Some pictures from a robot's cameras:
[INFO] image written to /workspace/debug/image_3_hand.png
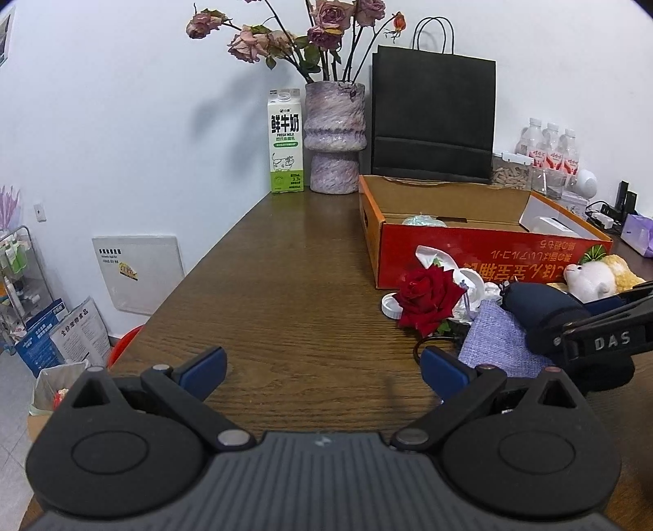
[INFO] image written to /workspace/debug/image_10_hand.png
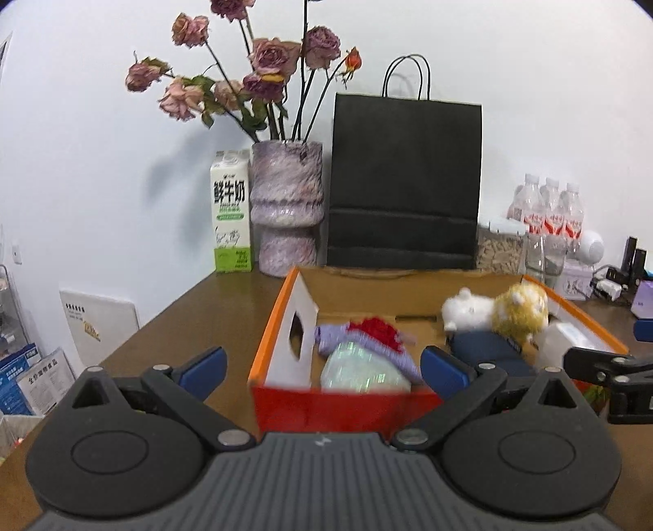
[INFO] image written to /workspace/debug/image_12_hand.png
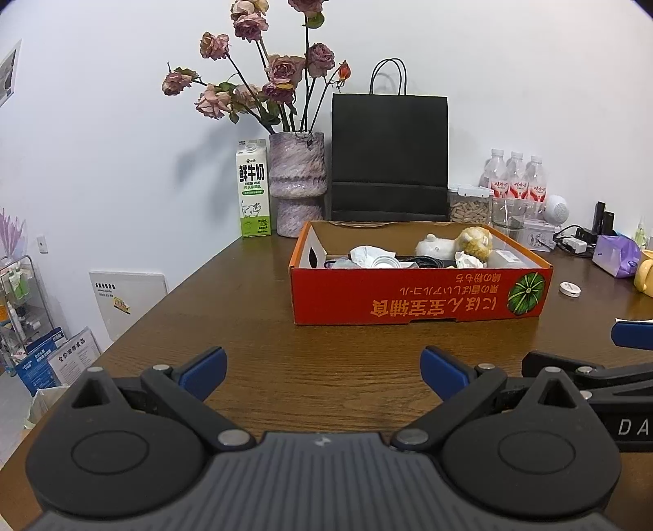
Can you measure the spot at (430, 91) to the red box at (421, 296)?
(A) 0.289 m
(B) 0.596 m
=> (B)
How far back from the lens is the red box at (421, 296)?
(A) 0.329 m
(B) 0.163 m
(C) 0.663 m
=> (A)
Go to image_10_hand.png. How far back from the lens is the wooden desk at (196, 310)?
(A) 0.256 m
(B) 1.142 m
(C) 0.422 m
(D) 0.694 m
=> (C)
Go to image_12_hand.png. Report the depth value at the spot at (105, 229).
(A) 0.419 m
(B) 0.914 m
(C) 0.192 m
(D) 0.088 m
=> (B)
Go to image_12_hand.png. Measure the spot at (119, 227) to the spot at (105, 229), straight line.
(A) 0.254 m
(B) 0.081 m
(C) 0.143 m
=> (B)
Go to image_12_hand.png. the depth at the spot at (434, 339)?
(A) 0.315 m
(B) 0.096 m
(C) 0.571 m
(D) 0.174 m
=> (A)
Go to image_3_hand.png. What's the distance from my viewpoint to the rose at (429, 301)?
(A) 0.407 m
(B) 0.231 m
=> (B)
